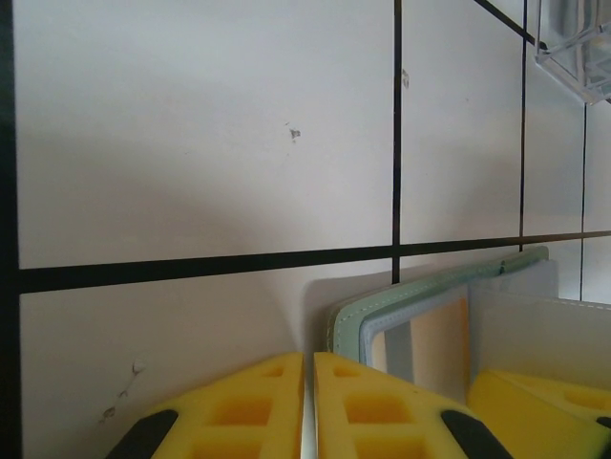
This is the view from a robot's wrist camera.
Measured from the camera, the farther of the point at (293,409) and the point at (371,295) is the point at (371,295).
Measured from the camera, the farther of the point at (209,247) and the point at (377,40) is the point at (377,40).
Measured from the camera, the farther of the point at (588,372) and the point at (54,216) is the point at (588,372).
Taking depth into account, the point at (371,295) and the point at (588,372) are 7cm apart.
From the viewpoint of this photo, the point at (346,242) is 11cm away.
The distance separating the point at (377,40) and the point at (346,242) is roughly 6cm.
